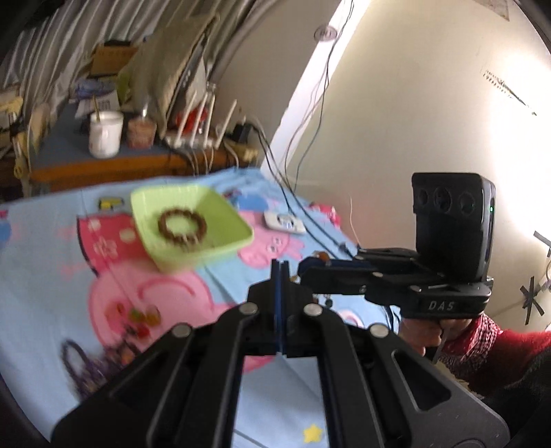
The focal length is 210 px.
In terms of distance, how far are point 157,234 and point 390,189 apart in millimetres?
613

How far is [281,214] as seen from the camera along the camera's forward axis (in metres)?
0.501

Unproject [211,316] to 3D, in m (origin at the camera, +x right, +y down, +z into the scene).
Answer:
(-0.086, 0.126, 0.239)

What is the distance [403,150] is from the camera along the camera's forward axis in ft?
1.757

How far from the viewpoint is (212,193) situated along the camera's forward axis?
1.298 ft

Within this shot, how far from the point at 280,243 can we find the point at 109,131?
44.9 centimetres

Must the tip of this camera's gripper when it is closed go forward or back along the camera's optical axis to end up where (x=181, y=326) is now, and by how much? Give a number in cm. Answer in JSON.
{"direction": "back", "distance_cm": 6.7}

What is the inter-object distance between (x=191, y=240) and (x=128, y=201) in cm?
17.5

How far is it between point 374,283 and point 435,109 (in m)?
0.634

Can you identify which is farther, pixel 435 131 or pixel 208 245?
pixel 435 131

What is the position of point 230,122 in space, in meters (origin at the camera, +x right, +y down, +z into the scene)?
(-0.186, -0.365, 0.746)

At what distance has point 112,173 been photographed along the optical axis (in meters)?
0.371

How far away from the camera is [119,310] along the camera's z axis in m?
0.180

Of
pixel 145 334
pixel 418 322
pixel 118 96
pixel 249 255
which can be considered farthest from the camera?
pixel 118 96

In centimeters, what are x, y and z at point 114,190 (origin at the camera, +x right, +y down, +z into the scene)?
(-34.6, -5.6, 34.3)

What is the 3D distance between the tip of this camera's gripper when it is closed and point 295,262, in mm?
275

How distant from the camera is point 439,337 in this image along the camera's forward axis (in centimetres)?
13.2

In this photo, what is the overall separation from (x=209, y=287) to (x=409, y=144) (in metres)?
0.631

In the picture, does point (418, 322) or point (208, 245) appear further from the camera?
point (208, 245)

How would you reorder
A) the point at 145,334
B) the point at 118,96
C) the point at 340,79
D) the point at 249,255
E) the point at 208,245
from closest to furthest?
the point at 145,334 → the point at 208,245 → the point at 249,255 → the point at 340,79 → the point at 118,96

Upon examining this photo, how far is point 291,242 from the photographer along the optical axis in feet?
1.467

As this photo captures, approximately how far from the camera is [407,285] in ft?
0.359

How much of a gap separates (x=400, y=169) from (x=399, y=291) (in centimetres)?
56.2

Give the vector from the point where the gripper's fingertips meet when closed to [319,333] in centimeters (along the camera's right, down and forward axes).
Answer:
(1.5, 0.8, -6.2)

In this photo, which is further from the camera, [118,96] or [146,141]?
[118,96]

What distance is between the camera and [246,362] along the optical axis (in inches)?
8.04

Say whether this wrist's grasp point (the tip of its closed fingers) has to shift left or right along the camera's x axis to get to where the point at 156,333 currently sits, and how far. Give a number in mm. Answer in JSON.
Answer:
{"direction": "left", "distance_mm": 139}
